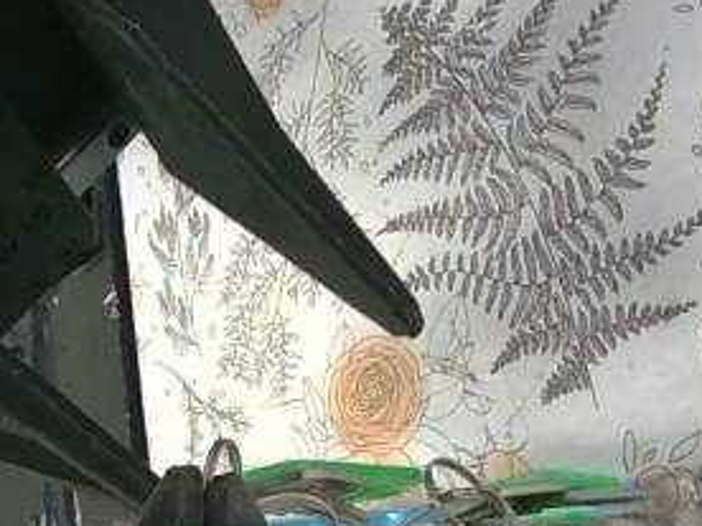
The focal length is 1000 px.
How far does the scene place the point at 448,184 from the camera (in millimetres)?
333

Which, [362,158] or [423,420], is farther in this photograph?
[362,158]

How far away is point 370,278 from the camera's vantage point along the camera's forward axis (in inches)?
7.27

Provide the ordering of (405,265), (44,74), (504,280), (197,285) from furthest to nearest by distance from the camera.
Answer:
(197,285) > (405,265) > (504,280) > (44,74)

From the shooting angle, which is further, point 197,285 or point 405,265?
point 197,285

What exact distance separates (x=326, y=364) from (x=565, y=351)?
8.8 cm

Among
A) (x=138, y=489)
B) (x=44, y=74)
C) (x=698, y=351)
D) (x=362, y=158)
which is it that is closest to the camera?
(x=138, y=489)

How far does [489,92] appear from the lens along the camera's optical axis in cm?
33.1

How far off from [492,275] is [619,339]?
46 millimetres

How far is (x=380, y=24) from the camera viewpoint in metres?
0.37

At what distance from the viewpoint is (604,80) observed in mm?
307

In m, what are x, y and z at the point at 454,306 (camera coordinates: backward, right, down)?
(-0.320, 0.032, 0.014)

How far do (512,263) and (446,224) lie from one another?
0.093ft

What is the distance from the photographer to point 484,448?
302mm

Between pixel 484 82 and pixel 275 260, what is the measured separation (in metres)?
0.10

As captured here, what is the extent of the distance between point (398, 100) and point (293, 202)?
181 mm

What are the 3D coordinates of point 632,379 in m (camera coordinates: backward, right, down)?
(-0.279, 0.075, 0.032)

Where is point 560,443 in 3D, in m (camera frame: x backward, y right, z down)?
(-0.287, 0.058, 0.051)

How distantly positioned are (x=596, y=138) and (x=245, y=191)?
14.4cm

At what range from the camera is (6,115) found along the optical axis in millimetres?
192

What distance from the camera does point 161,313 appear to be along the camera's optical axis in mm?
410

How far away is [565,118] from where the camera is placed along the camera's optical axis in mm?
311
